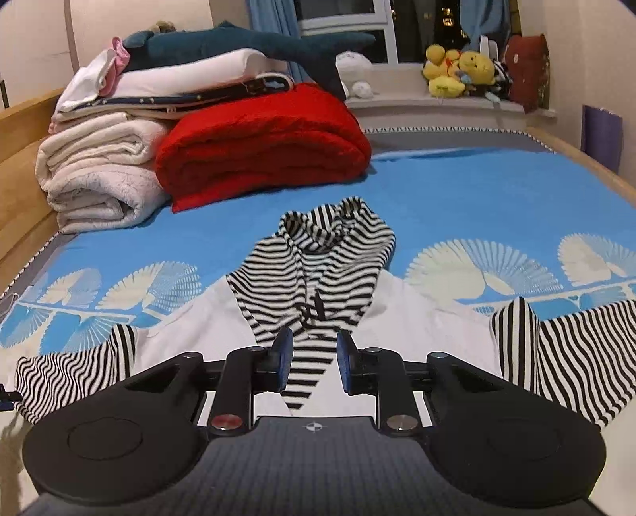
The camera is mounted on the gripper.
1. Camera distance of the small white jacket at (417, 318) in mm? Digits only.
364
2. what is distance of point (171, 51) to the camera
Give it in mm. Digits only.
684
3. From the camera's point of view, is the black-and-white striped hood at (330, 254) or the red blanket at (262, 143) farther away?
red blanket
